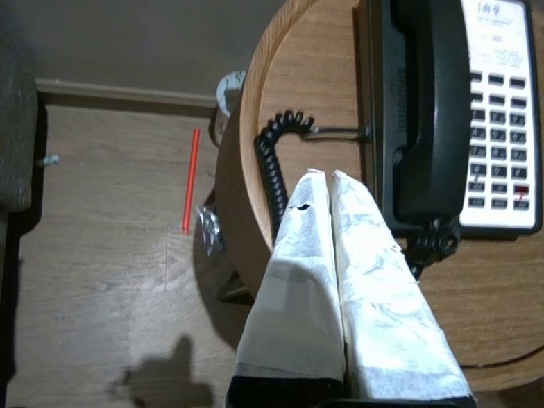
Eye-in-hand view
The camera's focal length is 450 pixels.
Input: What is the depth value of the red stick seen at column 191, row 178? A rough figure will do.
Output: 38 in
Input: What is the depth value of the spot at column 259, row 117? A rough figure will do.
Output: 15 in
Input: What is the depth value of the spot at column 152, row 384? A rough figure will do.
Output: 33 in
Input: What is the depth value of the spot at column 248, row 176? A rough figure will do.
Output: 14 in
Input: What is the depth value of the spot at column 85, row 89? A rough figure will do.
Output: 35 in
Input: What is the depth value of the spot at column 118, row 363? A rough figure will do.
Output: 33 in
